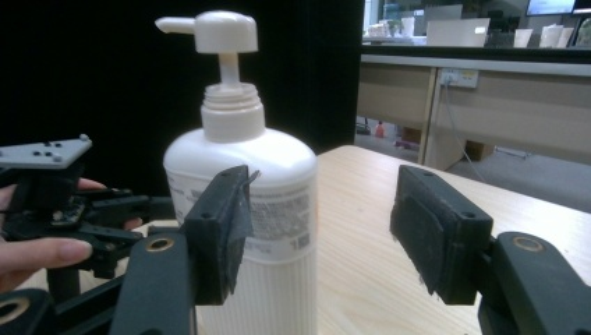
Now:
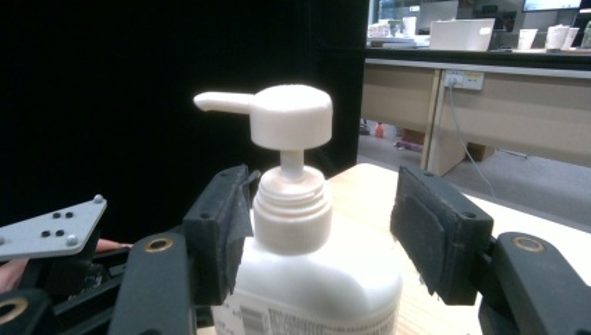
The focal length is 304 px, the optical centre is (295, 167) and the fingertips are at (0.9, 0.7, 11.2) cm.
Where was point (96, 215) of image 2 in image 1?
[82, 148]
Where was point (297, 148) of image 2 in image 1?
[227, 52]
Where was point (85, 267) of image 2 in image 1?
[69, 185]
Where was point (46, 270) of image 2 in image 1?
[36, 185]
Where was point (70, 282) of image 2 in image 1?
[56, 198]
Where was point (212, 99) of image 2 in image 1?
[169, 22]
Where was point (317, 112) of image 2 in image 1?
[243, 23]
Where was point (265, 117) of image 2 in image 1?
[203, 27]
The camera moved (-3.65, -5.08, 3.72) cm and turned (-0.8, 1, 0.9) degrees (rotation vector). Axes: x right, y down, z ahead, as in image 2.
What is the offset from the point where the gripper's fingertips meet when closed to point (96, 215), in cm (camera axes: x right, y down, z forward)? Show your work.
Match in image 1: (82, 148)
Lens distortion: small
Without the rotation = (82, 148) rotated by (0.8, -1, -0.9) degrees = (73, 147)
Parallax in y = 147 - 215 = -68 px
Pixels from centre = 147 - 167 = -20 px
Depth = (focal length * move down - pixels from centre * move ahead) / parallax = (304 * (-5.08) - (-20) * 3.72) / (-68) = (-1544.32 - (-74.4)) / (-68) = -1469.92 / (-68) = 21.6 cm
Right of the camera = (x - centre x) * depth / focal length = (96 - 295) * 21.6 / 304 = -14.1 cm
Down from the camera = (y - centre y) * depth / focal length = (215 - 167) * 21.6 / 304 = 3.4 cm
From the fingertips = (right, down, depth) - fingertips = (-14.1, 3.4, 21.6) - (0.9, 0.7, 11.2) = (-15.0, 2.7, 10.4) cm
Between the fingers? no
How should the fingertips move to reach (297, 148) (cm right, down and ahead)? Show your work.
Match in image 1: (227, 52)
Lens distortion: small
Without the rotation = (227, 52) rotated by (0.8, -1, -0.9) degrees = (219, 48)
Parallax in y = 48 - 148 = -100 px
Pixels from centre = 48 - 167 = -119 px
Depth = (focal length * move down - pixels from centre * move ahead) / parallax = (304 * (-5.08) - (-119) * 3.72) / (-100) = (-1544.32 - (-442.68)) / (-100) = -1101.64 / (-100) = 11.0 cm
Right of the camera = (x - centre x) * depth / focal length = (297 - 295) * 11.0 / 304 = 0.1 cm
Down from the camera = (y - centre y) * depth / focal length = (148 - 167) * 11.0 / 304 = -0.7 cm
From the fingertips = (right, down, depth) - fingertips = (0.1, -0.7, 11.0) - (0.9, 0.7, 11.2) = (-0.8, -1.4, -0.2) cm
Between the fingers? maybe
